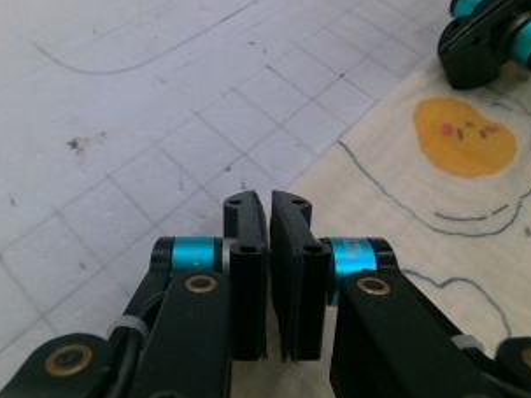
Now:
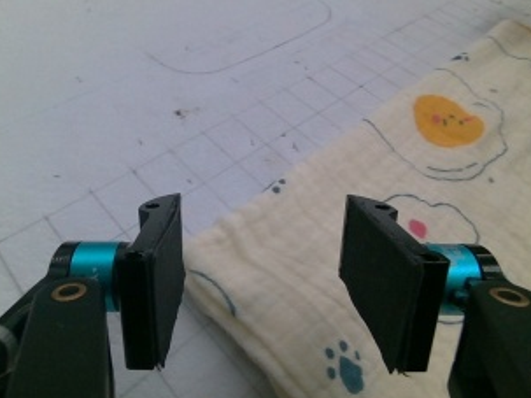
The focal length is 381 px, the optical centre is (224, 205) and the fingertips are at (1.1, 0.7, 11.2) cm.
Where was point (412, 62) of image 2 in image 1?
[412, 34]
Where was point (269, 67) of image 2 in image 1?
[211, 54]
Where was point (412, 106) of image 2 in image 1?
[413, 112]
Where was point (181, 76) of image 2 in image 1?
[82, 79]
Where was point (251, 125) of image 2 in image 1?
[181, 155]
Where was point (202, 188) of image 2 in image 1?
[101, 276]
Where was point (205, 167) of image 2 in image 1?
[109, 237]
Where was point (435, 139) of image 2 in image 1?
[447, 163]
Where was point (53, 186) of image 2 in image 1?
out of view
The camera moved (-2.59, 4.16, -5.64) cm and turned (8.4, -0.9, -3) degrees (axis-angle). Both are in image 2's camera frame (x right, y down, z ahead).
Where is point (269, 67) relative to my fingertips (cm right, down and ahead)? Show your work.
In image 1: (211, 54)
Lens distortion: small
With the camera's turn undone = (211, 54) rotated by (-8.4, 0.9, 3) degrees = (224, 115)
Parallax in y = 115 - 67 = 48 px
Pixels from centre = 115 - 205 = -90 px
Depth = (focal length * move down - pixels from centre * move ahead) / parallax = (381 * 4.16 - (-90) * (-5.64)) / 48 = (1584.96 - 507.6) / 48 = 1077.36 / 48 = 22.4 cm
Right of the camera = (x - centre x) * depth / focal length = (269 - 224) * 22.4 / 381 = 2.6 cm
Down from the camera = (y - centre y) * depth / focal length = (67 - 205) * 22.4 / 381 = -8.1 cm
Offset = (right, down, depth) - fingertips = (2.6, -8.1, 22.4) - (1.1, 0.7, 11.2) = (1.5, -8.8, 11.2) cm
Would the fingertips close on that exact spot? no
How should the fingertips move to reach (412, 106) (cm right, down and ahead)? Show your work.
In image 1: (413, 112)
Lens distortion: small
With the camera's turn undone = (413, 112) rotated by (-8.4, 0.9, 3) degrees = (419, 179)
Parallax in y = 179 - 106 = 73 px
Pixels from centre = 179 - 205 = -26 px
Depth = (focal length * move down - pixels from centre * move ahead) / parallax = (381 * 4.16 - (-26) * (-5.64)) / 73 = (1584.96 - 146.64) / 73 = 1438.32 / 73 = 19.7 cm
Right of the camera ≈ 9.8 cm
Down from the camera ≈ -5.2 cm
Offset = (right, down, depth) - fingertips = (9.8, -5.2, 19.7) - (1.1, 0.7, 11.2) = (8.7, -5.9, 8.5) cm
Would the fingertips close on that exact spot? no
